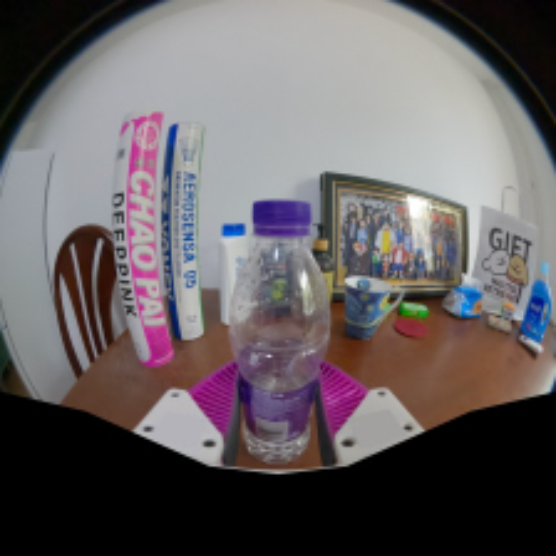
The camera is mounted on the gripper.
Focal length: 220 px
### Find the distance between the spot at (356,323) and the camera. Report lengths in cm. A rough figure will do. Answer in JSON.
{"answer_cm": 38}

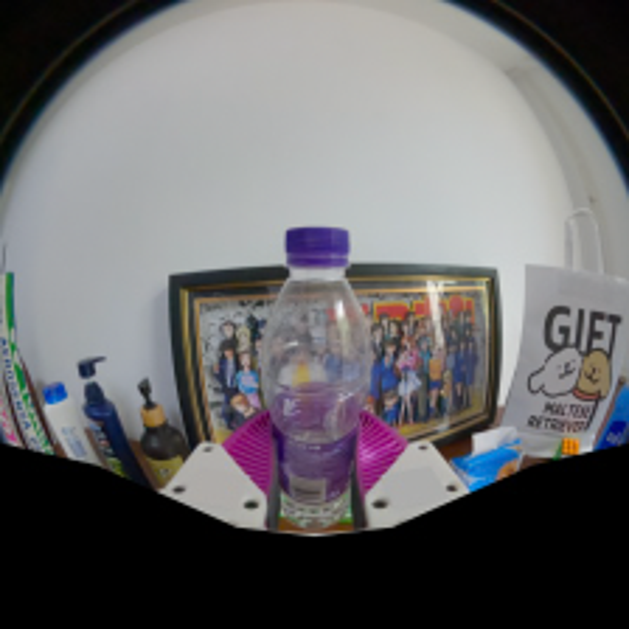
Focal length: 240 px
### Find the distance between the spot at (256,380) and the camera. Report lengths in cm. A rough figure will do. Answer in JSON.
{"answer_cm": 34}

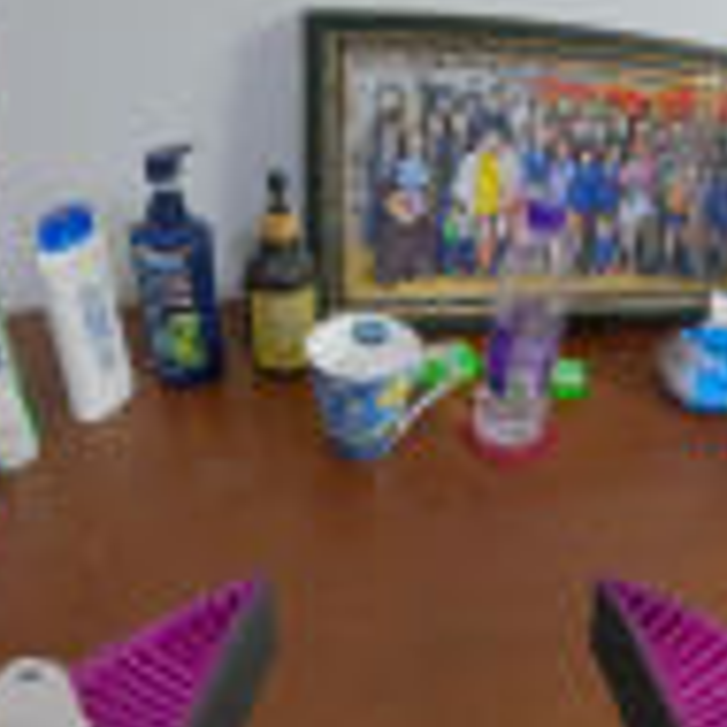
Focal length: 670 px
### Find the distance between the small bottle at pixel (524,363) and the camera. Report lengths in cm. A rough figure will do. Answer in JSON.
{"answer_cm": 53}

